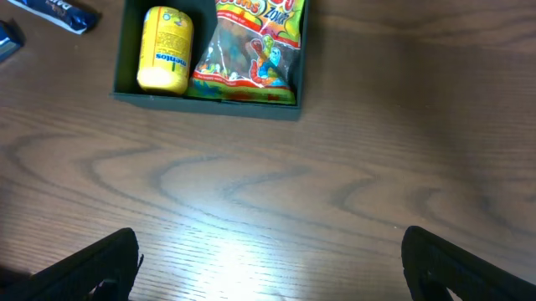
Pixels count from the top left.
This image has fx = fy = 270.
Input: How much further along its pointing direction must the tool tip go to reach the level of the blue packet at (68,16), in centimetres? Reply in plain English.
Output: Counting only the direction the gripper points, the blue packet at (68,16) is ahead of the jaw tips by 31 centimetres.
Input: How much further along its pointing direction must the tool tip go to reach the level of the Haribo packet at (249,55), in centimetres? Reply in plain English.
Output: Counting only the direction the gripper points, the Haribo packet at (249,55) is ahead of the jaw tips by 26 centimetres.
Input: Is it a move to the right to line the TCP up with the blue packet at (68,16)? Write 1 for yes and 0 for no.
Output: 0
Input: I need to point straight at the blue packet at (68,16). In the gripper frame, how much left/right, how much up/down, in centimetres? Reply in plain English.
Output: The in-plane displacement from the gripper axis to the blue packet at (68,16) amounts to 26 centimetres left and 8 centimetres up.
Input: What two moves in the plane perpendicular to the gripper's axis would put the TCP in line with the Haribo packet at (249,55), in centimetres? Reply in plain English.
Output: The sideways and vertical offset from the gripper's axis to the Haribo packet at (249,55) is 2 centimetres left and 4 centimetres up.
